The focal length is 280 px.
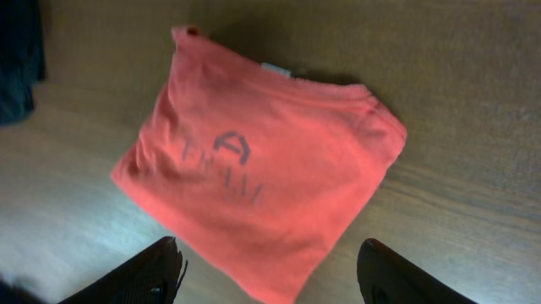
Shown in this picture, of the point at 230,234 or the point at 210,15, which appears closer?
the point at 230,234

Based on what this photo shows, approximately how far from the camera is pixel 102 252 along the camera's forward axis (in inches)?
14.85

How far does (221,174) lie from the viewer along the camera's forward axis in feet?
0.91

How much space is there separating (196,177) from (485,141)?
0.27 metres

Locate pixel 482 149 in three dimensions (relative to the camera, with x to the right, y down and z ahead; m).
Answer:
(0.179, -0.002, 0.227)

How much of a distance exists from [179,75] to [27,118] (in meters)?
0.33

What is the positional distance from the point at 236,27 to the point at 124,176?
0.702 ft

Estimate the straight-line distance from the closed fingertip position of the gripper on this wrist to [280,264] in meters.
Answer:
0.18

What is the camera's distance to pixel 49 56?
0.42 m

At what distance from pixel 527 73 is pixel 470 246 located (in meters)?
0.15

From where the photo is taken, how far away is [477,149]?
22.8 cm

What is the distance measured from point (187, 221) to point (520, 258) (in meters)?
0.29

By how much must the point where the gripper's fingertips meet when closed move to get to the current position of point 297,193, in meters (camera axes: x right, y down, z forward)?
(0.027, 0.005, 0.160)

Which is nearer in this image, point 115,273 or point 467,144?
point 115,273

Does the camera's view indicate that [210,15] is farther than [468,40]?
Yes

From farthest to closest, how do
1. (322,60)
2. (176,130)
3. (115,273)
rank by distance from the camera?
(176,130), (322,60), (115,273)

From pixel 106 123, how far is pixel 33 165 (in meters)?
0.17

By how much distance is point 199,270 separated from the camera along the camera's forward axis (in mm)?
322

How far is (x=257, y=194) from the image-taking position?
0.872 ft

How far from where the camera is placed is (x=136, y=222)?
14.01 inches

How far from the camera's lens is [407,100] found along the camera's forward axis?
247 millimetres

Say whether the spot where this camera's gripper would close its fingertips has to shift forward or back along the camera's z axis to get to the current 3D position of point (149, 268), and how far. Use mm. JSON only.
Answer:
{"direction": "back", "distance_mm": 23}

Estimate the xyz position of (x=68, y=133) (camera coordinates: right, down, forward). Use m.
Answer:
(-0.295, -0.027, 0.403)

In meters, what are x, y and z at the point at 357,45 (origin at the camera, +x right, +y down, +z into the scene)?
(0.086, -0.102, 0.263)

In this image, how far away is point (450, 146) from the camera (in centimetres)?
23.5

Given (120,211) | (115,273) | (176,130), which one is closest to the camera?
(115,273)

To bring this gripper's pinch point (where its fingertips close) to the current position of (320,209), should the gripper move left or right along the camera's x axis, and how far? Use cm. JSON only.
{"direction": "right", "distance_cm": 4.8}
